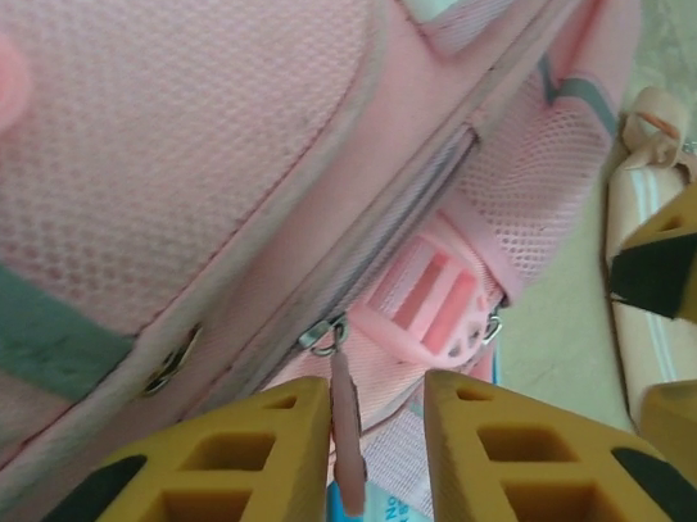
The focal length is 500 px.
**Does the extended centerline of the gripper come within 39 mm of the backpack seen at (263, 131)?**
No.

